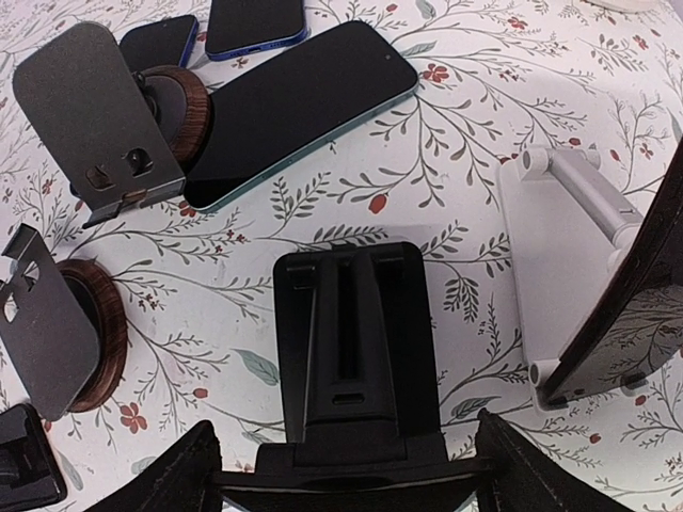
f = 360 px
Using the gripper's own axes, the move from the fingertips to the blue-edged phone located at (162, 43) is 13.0 cm left, 13.5 cm up and 19.1 cm forward.
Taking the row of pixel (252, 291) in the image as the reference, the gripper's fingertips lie below it.
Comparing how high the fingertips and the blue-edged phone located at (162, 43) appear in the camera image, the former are lower.
